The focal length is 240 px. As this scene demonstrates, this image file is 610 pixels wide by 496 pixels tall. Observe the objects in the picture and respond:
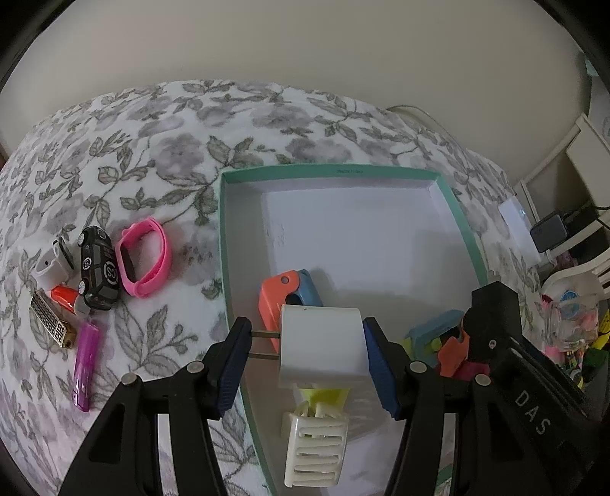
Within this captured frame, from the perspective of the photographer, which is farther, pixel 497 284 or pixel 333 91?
pixel 333 91

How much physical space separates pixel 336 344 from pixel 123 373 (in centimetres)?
16.4

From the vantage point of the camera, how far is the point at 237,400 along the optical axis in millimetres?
138

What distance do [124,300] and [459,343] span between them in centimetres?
27.6

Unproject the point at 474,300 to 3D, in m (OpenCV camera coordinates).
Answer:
(0.112, 0.025, 0.124)

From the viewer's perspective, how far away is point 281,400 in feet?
0.462

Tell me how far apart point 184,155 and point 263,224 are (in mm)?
126

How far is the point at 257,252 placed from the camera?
178 millimetres

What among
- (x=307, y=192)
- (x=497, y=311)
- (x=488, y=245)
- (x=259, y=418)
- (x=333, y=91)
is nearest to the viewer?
(x=497, y=311)

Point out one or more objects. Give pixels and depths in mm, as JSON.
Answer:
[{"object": "cream hair clip", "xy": [312, 450], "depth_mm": 92}, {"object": "white plug", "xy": [320, 343], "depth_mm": 100}, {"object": "green box", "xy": [469, 244], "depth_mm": 196}]

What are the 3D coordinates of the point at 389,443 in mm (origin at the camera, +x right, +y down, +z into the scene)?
(68, 144, 135)

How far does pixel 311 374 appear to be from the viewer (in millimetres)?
96

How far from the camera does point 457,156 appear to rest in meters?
0.298

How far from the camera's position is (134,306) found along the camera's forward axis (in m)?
0.147

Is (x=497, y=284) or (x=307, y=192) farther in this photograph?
(x=307, y=192)

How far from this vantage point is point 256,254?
17.8cm

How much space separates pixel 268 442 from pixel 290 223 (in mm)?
172

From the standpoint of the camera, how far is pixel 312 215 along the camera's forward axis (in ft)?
0.652
